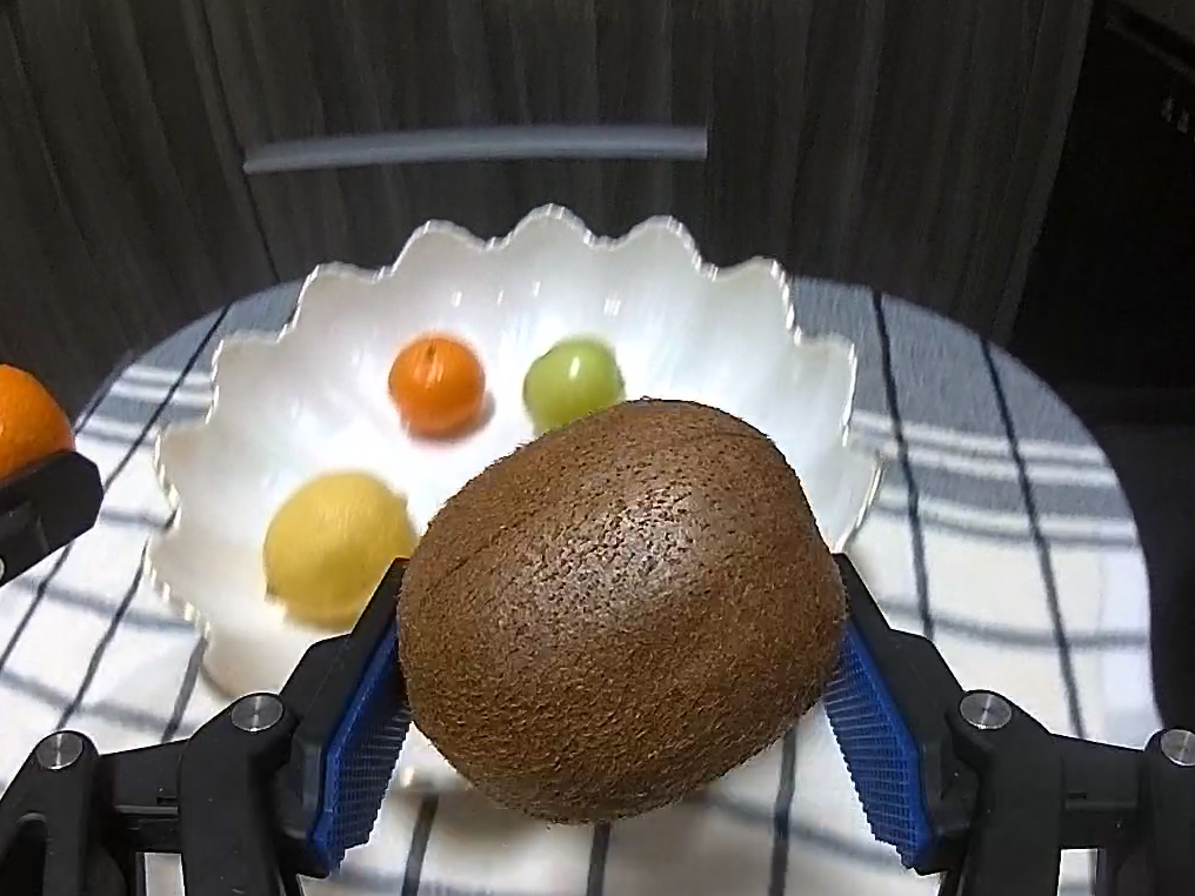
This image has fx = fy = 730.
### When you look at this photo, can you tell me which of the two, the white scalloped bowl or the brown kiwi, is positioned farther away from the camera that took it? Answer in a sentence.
The white scalloped bowl is further.

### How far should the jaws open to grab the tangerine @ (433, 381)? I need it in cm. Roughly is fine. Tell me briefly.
4 centimeters wide.

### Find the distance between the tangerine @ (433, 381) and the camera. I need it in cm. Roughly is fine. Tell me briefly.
Depth: 32 centimeters.

